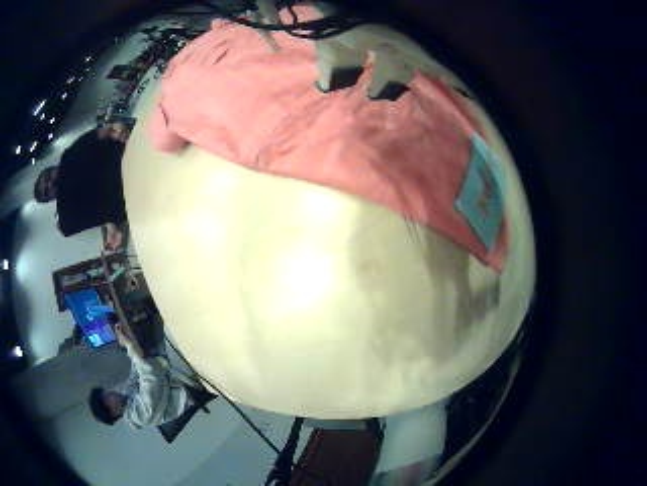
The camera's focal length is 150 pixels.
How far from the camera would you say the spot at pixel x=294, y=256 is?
10.8 cm

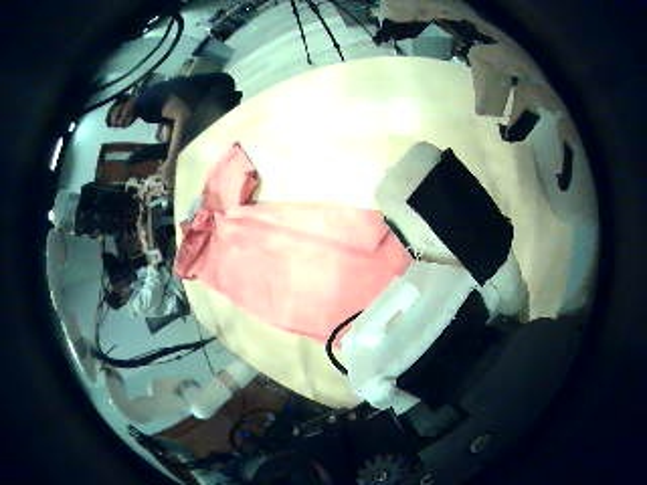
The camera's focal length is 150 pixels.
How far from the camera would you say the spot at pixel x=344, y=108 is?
17.5 cm

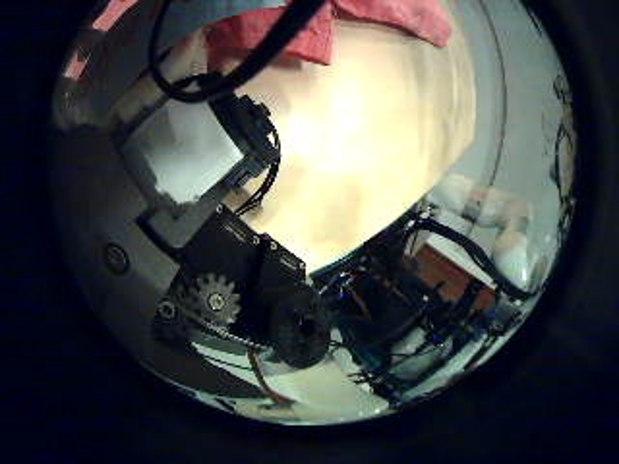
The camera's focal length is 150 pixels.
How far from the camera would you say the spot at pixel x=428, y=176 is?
22.1 cm

